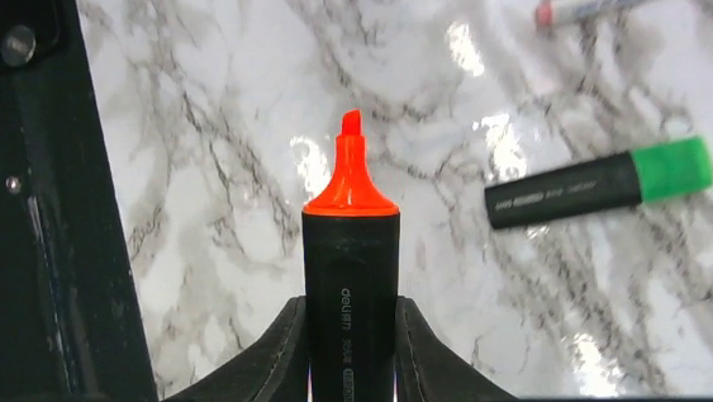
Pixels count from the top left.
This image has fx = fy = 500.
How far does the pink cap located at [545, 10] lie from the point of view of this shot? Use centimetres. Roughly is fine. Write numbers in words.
Twenty-six centimetres
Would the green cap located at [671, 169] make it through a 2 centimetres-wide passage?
Nope
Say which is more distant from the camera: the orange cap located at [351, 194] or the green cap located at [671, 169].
The green cap
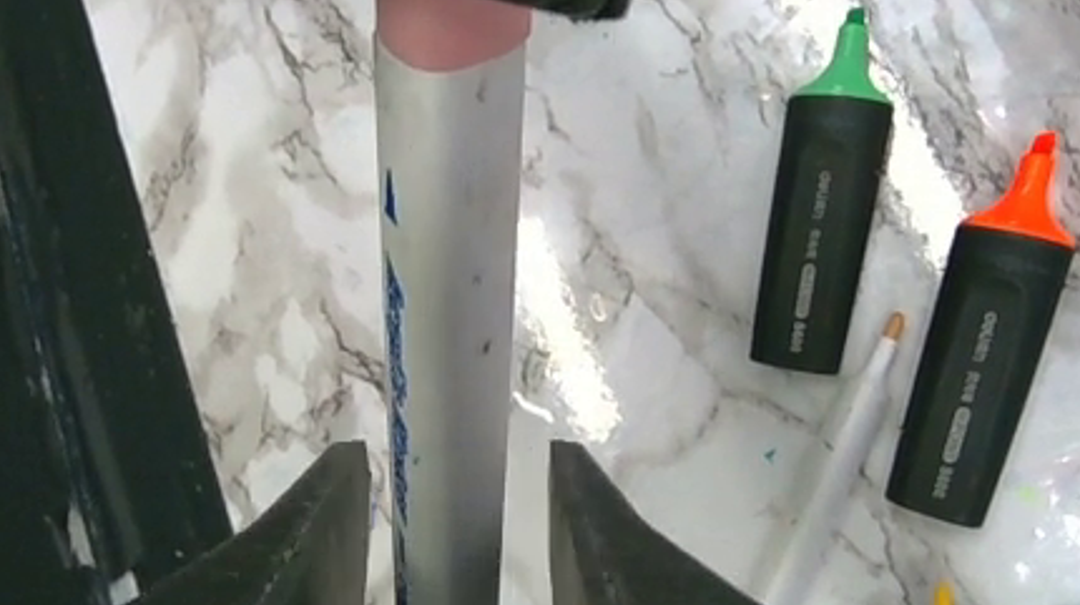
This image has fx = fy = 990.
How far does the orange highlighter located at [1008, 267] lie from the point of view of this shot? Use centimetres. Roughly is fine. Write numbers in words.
Twenty-four centimetres
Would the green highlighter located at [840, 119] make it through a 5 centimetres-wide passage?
Yep
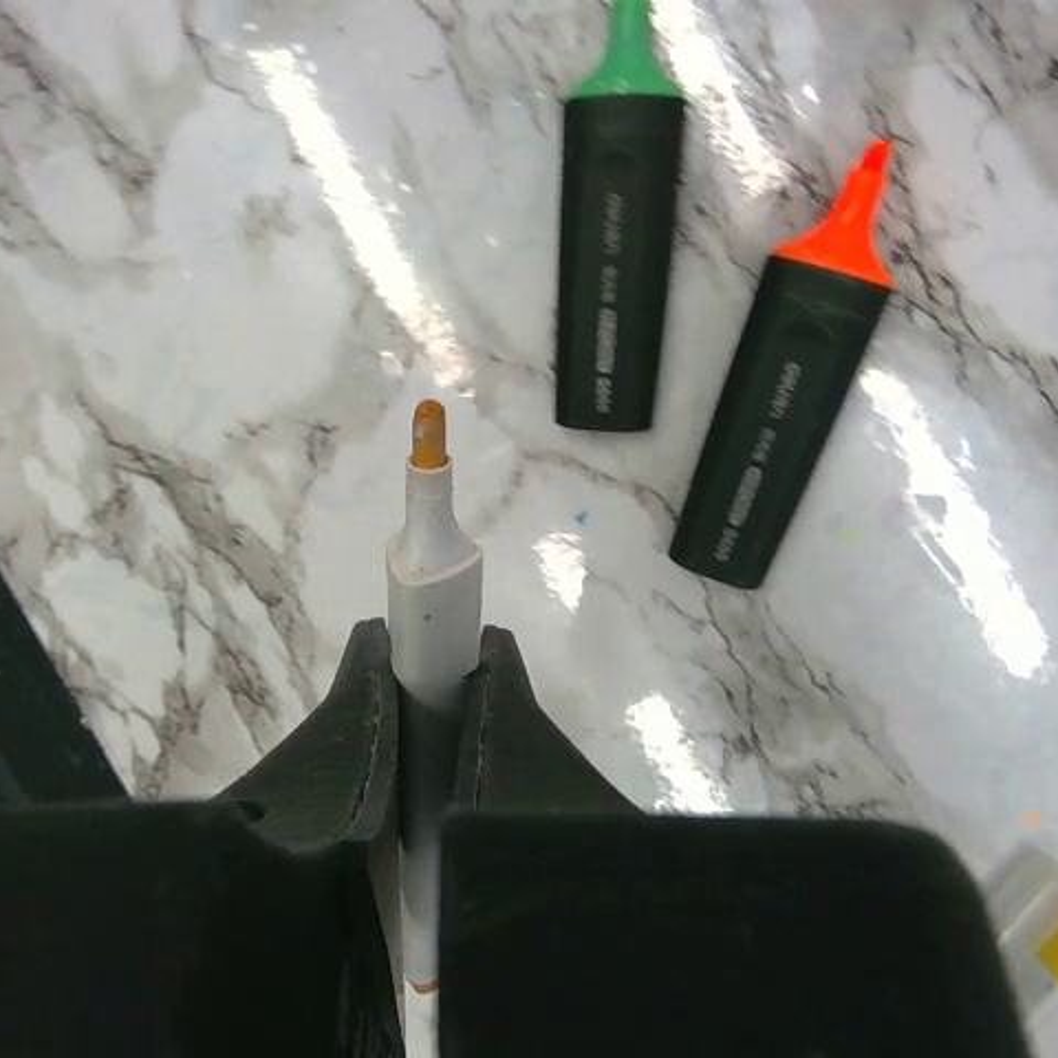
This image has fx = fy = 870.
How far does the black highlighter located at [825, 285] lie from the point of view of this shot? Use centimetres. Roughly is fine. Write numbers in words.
Eighteen centimetres
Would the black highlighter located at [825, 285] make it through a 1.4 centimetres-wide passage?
Nope
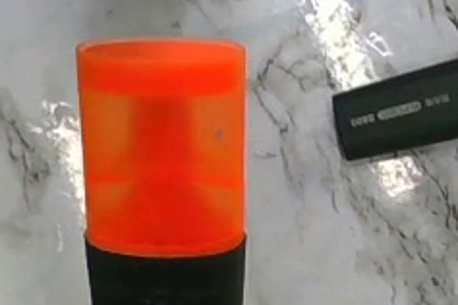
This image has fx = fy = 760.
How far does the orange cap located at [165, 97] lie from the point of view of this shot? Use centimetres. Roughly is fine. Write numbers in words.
Eleven centimetres
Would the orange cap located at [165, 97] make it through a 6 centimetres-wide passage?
Yep
